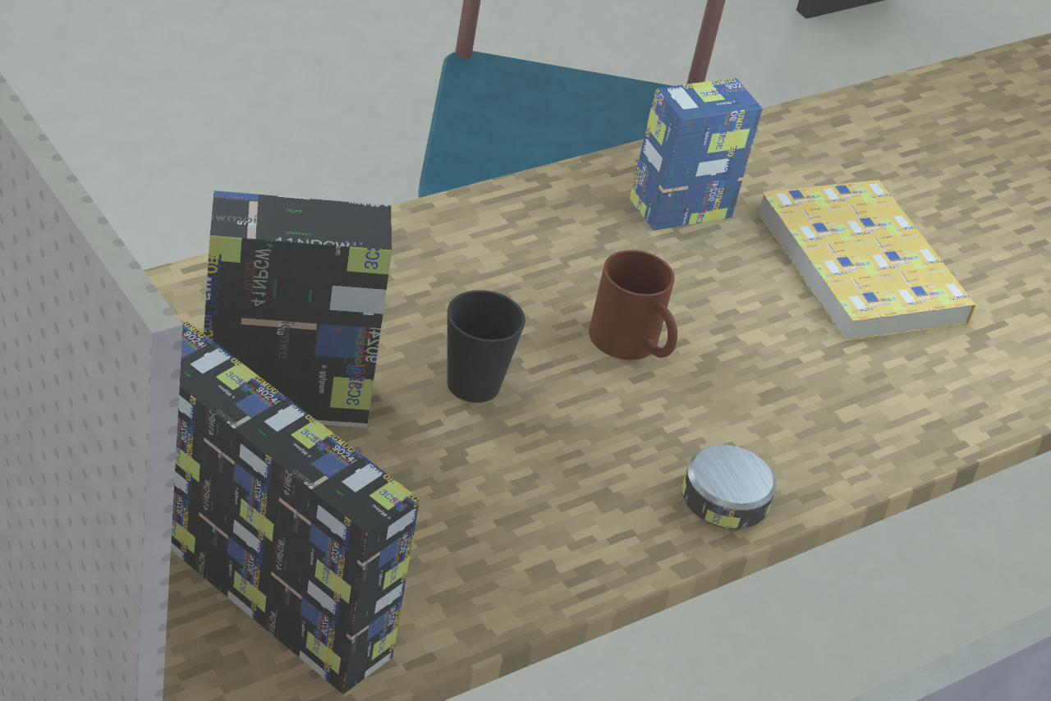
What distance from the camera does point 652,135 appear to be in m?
2.137

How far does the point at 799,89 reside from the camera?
4146mm

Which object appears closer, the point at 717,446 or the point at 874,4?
the point at 717,446

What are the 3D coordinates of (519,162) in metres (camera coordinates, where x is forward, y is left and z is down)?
(2.997, 0.009, -0.286)

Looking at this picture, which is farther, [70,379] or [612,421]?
[612,421]

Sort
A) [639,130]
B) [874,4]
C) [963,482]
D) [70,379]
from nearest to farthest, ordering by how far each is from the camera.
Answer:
[70,379], [963,482], [639,130], [874,4]

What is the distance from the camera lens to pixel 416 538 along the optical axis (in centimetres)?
177.1

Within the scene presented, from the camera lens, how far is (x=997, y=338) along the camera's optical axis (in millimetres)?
2124

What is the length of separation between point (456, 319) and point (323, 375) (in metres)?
0.157

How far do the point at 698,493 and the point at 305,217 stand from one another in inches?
17.49

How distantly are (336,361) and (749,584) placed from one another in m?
1.388

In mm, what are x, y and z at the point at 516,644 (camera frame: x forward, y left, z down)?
(1696, 8, 254)

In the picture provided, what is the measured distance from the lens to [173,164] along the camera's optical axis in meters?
3.617

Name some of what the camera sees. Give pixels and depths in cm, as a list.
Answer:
- cup (481,343): 185.4 cm
- box (301,296): 175.5 cm

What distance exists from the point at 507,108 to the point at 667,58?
1127mm

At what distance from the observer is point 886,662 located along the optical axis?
2.971 meters

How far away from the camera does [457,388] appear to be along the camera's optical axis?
1912 mm

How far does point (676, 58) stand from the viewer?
13.650 feet
